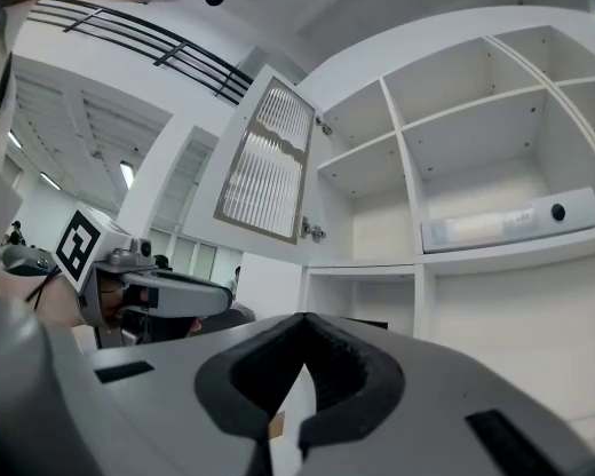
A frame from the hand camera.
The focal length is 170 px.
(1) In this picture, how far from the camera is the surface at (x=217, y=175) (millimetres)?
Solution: 329 mm
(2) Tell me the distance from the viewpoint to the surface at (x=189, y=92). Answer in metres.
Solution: 1.16 m
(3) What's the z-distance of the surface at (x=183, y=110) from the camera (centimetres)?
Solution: 114 cm
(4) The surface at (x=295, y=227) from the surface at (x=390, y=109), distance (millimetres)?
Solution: 423 mm
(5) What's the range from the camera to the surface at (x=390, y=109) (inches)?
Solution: 14 in
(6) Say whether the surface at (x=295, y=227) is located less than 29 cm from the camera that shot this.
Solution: No
